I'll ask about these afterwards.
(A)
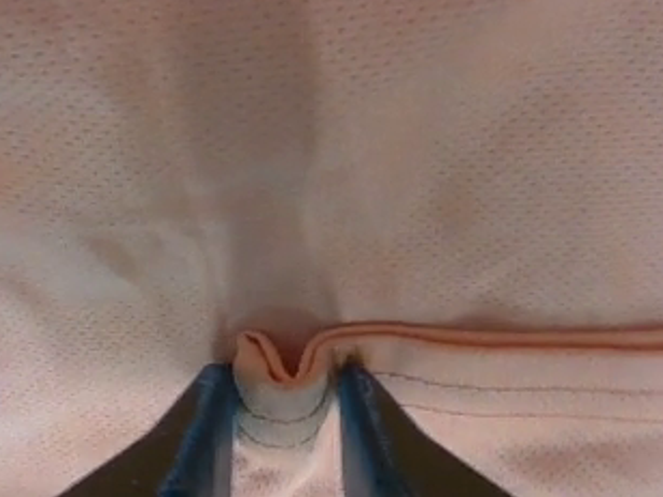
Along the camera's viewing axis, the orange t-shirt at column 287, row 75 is 11.3 cm out.
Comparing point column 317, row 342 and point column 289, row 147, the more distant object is point column 317, row 342.
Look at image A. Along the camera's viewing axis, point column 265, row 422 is 14.9 cm out.
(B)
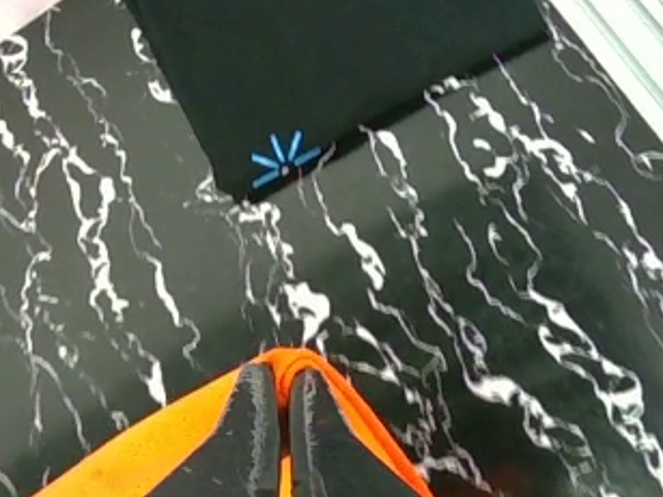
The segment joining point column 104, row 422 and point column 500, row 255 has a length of 30.8 cm.
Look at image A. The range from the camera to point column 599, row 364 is 14.9 cm.
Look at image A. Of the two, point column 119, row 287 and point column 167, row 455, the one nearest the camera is point column 167, row 455.
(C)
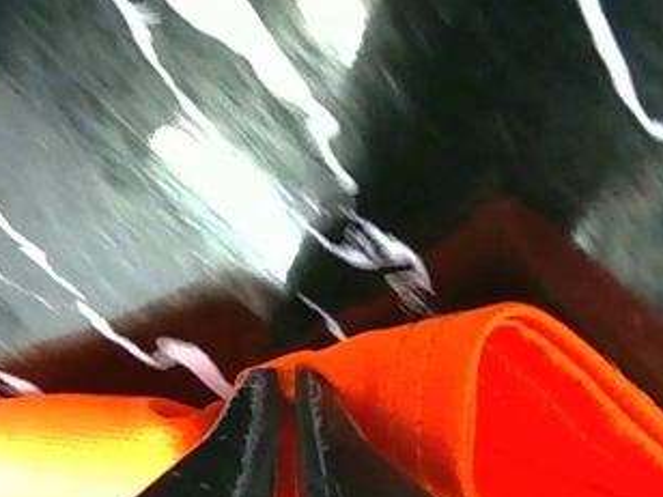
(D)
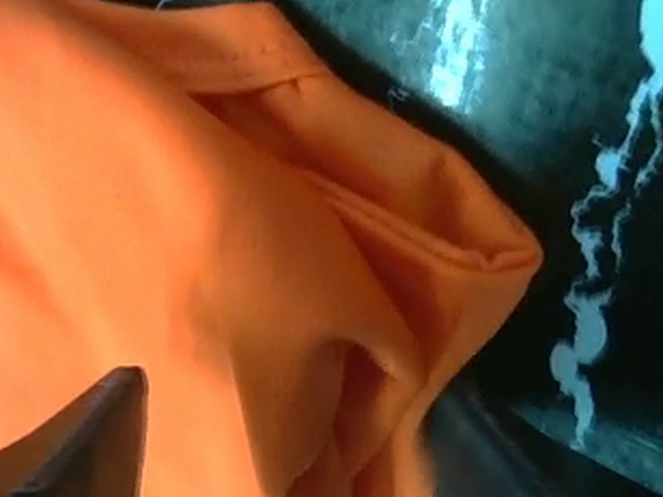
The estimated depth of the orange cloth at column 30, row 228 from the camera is 16.4 cm.
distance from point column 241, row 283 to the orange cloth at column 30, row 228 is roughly 6.1 cm
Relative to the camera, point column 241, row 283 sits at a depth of 12.5 cm.
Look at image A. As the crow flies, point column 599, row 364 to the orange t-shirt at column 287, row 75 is 7.7 cm.
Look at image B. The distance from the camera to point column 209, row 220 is 63.1 cm.
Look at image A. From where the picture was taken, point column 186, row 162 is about 12.2 cm away.
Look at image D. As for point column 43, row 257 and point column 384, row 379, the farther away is point column 43, row 257.
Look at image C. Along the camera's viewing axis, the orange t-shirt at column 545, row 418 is 12.8 cm out.
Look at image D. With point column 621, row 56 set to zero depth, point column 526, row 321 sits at 2.5 cm.
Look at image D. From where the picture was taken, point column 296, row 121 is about 13.6 cm away.
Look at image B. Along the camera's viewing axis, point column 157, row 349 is 61.4 cm out.
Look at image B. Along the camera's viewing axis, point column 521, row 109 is 59.5 cm out.
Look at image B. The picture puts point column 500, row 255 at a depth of 57.1 cm.
